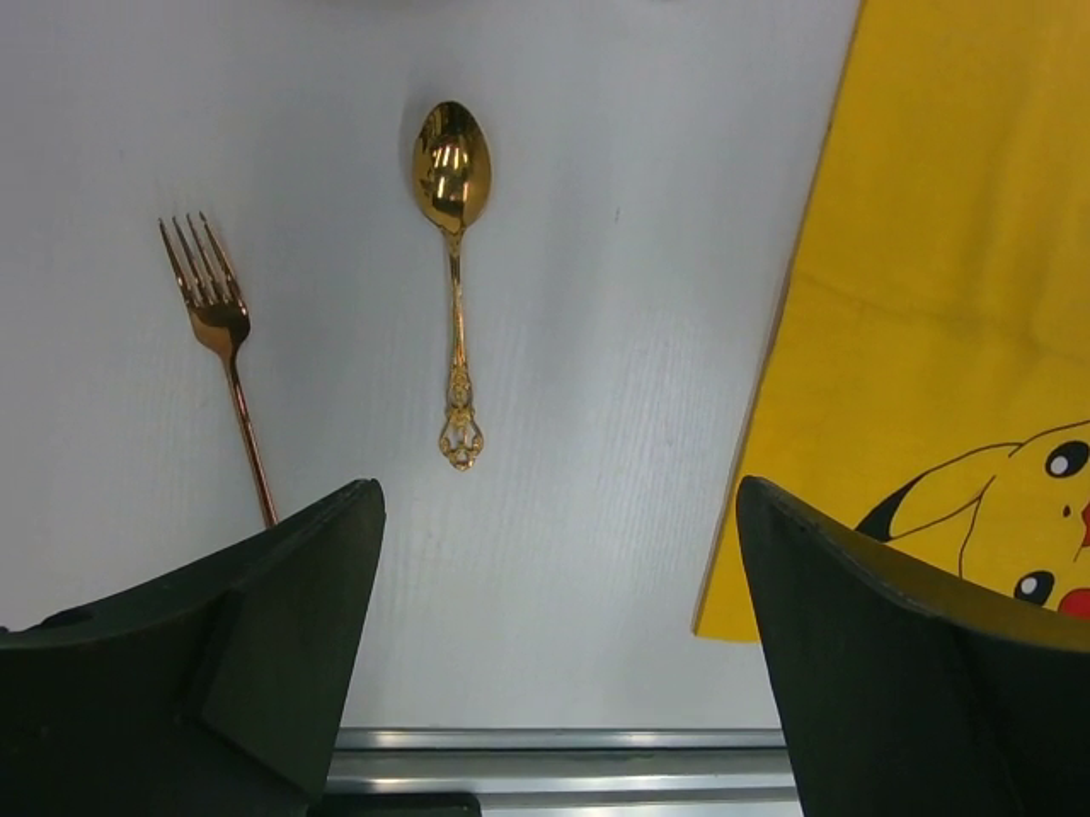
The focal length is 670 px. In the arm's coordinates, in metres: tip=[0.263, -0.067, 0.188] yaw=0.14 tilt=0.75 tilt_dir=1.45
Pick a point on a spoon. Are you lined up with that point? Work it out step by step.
Spoon: at (452, 165)
Spot straight below the gripper: (477, 395)
Gap right in the picture ≈ -0.011 m
Gap up in the picture ≈ 0.101 m
Picture right, in the arm's axes = (cos(yaw), sin(yaw)) = (cos(0.14), sin(0.14)) = (0.990, 0.140)
Picture up, in the arm's axes = (-sin(yaw), cos(yaw)) = (-0.140, 0.990)
Move = gap right * picture right + gap up * picture up = -0.011 * (0.990, 0.140) + 0.101 * (-0.140, 0.990) = (-0.025, 0.098) m
New position = tip + move = (0.263, -0.067) + (-0.025, 0.098) = (0.238, 0.031) m
Length of the move = sqrt((-0.025)^2 + 0.098^2) = 0.101 m
Lined up (within 0.02 m)? 0.101 >= 0.02, so no
